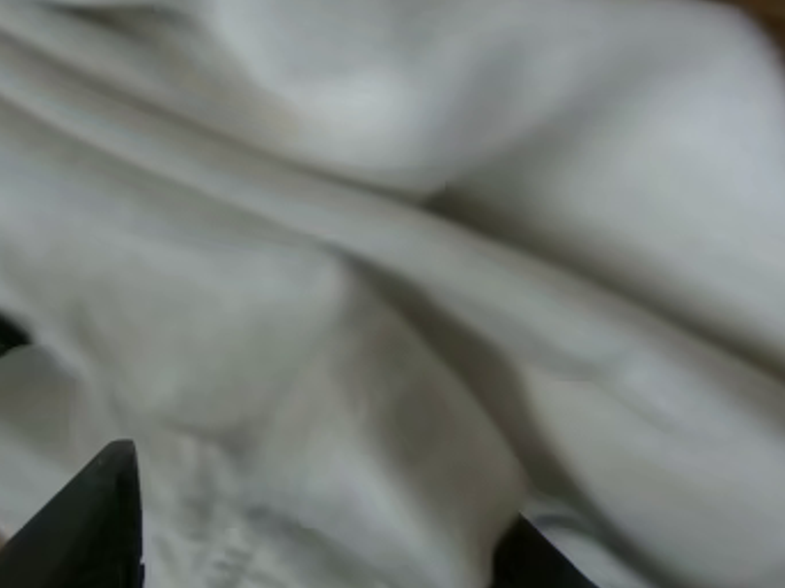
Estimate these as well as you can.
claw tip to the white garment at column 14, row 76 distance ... 69 millimeters
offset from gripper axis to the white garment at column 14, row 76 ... left by 41 millimeters; up by 43 millimeters
